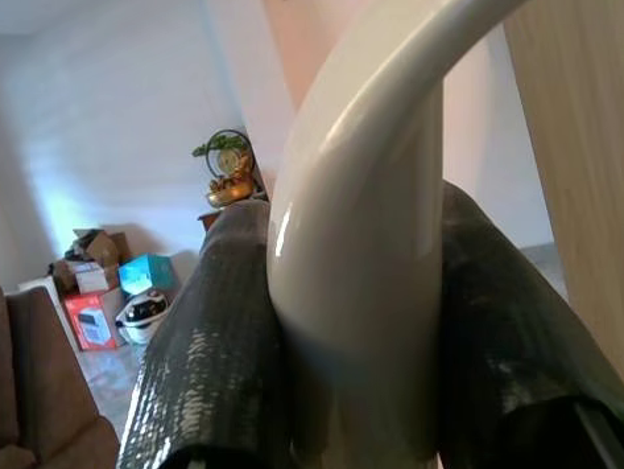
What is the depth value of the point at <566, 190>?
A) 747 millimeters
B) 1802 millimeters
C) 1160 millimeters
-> A)
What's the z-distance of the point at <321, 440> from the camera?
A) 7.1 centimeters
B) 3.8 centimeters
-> A)
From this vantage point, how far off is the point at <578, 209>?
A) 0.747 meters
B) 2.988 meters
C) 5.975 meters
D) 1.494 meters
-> A)
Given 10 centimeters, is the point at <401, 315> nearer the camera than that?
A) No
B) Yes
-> B)
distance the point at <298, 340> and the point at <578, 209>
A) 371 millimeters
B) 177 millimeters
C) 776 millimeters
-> C)
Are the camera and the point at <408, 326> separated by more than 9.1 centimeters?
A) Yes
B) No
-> B)
